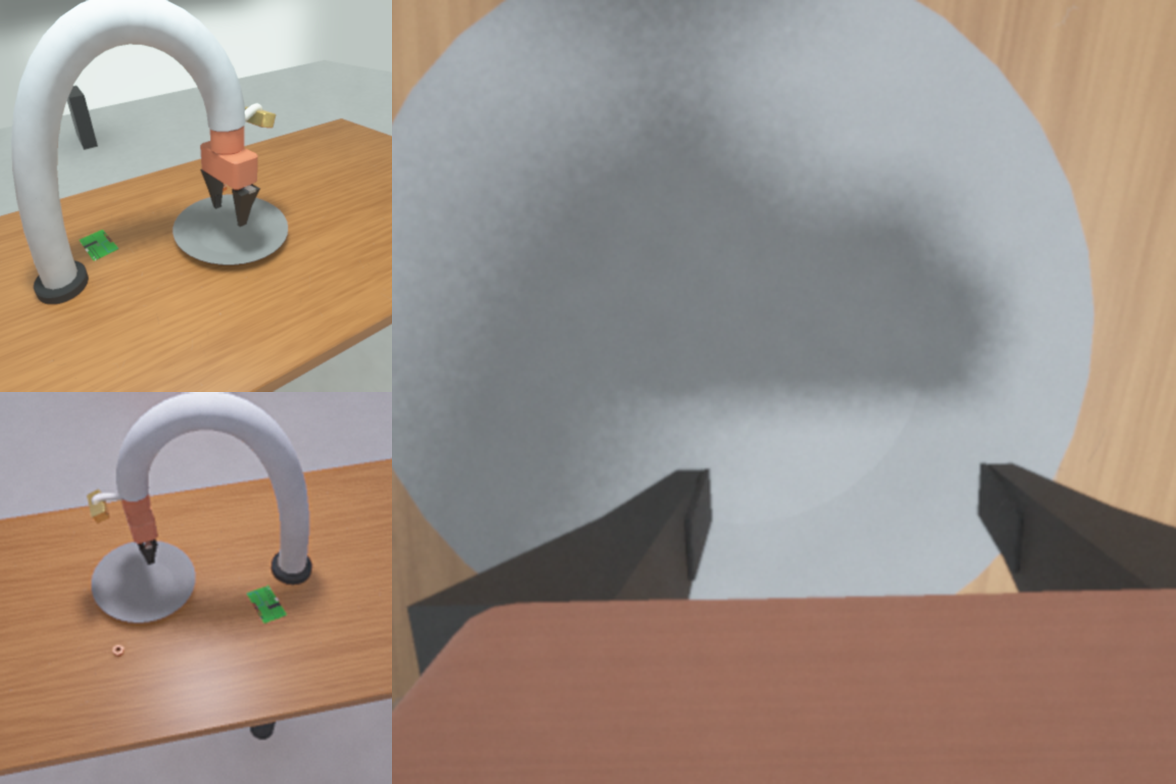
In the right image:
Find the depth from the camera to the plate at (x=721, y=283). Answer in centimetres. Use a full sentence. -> Along the camera's viewing axis, the plate at (x=721, y=283) is 21.4 centimetres out.
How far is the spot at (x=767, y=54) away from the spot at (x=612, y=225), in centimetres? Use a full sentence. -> Going straight from the spot at (x=767, y=54) to the spot at (x=612, y=225) covers 6.9 centimetres.
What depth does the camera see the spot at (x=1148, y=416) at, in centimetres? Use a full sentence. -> In this image, the depth of the spot at (x=1148, y=416) is roughly 23.1 centimetres.
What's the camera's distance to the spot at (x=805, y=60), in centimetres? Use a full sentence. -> Looking through the camera, the spot at (x=805, y=60) is about 18.7 centimetres away.
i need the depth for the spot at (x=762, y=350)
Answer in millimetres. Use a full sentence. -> From where the picture was taken, the spot at (x=762, y=350) is about 220 millimetres away.
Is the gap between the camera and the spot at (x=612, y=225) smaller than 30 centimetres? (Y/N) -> Y
